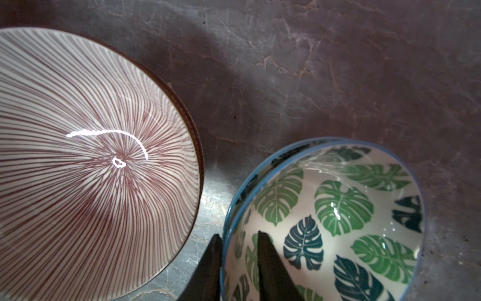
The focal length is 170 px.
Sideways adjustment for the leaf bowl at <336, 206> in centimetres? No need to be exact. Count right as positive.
+8
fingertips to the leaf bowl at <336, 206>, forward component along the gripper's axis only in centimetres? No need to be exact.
4
